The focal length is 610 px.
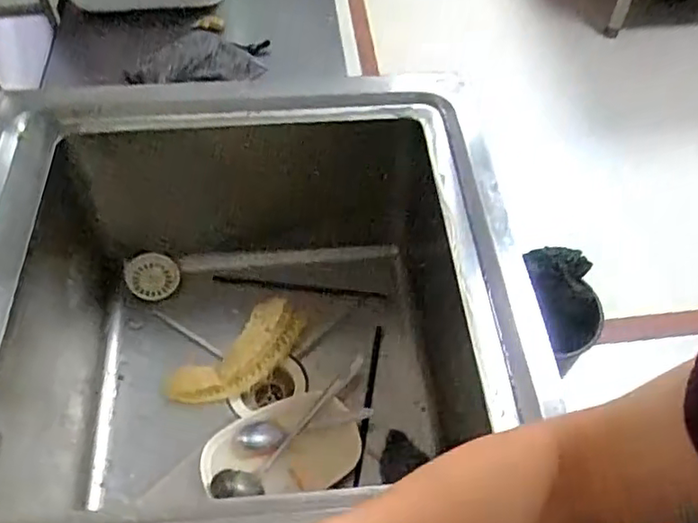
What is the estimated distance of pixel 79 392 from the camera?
772 mm

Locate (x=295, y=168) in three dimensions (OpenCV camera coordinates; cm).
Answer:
(-7.3, -12.6, 83.1)

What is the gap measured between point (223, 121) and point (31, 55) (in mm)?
355

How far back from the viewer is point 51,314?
725mm

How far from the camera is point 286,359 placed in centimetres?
88.5

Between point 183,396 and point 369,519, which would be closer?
point 369,519

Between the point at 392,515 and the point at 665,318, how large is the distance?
1307 mm

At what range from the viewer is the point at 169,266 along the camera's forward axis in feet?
3.066

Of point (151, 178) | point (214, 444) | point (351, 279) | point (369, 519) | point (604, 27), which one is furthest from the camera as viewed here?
point (604, 27)

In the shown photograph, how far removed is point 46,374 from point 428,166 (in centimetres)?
54.0

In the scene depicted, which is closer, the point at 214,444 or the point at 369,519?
the point at 369,519

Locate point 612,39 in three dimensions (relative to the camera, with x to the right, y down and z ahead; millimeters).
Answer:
(845, -709, 1959)

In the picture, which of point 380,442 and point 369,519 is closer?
point 369,519

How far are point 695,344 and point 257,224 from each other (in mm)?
1137

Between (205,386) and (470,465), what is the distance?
1.679 feet

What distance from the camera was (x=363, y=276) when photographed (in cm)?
95.3

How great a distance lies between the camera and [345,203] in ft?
2.979

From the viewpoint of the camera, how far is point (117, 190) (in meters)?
0.857

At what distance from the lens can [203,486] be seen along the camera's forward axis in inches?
29.29

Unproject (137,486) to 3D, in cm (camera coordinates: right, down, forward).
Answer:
(-26.7, 28.4, 77.1)

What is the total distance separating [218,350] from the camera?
0.880 m

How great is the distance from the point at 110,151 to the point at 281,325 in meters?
0.325

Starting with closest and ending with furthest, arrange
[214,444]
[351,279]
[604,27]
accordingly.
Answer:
1. [214,444]
2. [351,279]
3. [604,27]
